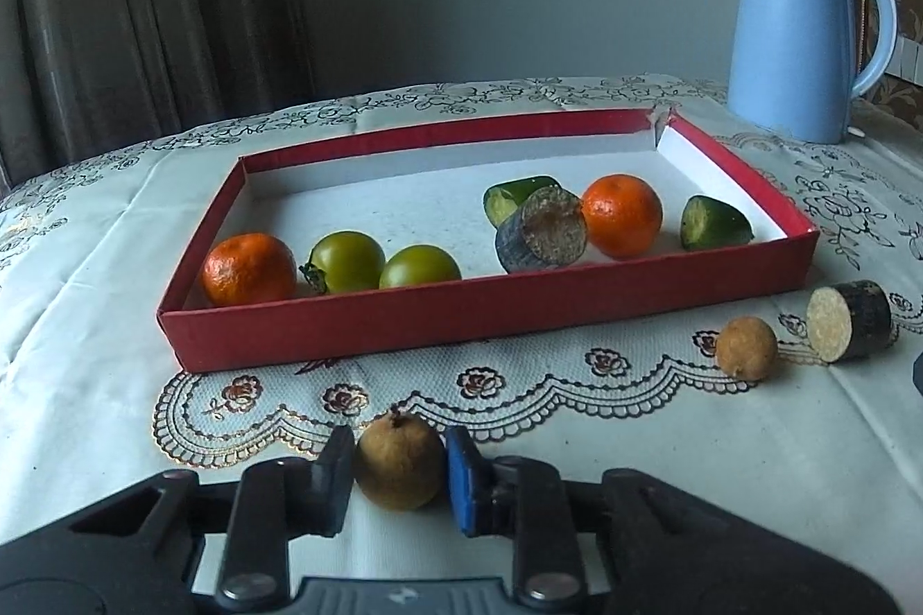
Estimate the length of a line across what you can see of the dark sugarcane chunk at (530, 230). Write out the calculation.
Actual span ≈ 4.2 cm
Edge pixels: (496, 238), (585, 220)
Span in pixels = √((585 - 496)² + (238 - 220)²) = 91 px
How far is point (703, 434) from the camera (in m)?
0.161
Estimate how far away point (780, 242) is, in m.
0.190
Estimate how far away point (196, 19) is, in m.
0.808
